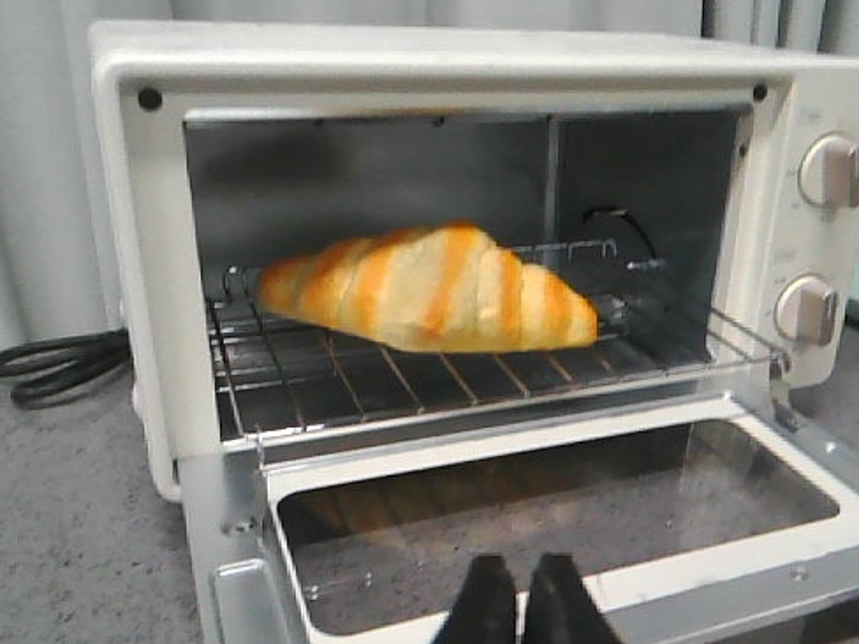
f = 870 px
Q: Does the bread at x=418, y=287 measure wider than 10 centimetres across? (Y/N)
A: N
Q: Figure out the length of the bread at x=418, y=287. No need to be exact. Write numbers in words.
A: fifteen centimetres
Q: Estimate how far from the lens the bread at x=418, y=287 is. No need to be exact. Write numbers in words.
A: thirty-six centimetres
